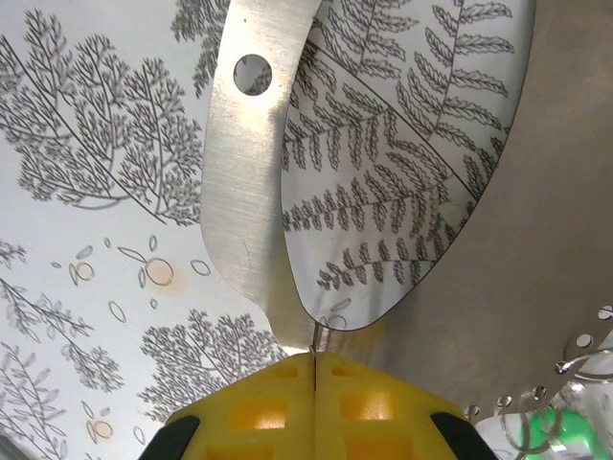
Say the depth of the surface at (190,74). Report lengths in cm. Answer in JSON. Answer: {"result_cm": 9.9}
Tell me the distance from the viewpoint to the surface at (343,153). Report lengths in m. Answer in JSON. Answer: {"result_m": 0.101}
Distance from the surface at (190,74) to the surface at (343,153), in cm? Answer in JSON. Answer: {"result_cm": 4.6}
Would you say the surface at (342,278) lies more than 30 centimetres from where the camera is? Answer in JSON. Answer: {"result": false}
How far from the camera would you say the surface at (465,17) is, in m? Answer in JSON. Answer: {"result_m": 0.089}
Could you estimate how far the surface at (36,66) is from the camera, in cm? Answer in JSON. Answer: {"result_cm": 10.3}
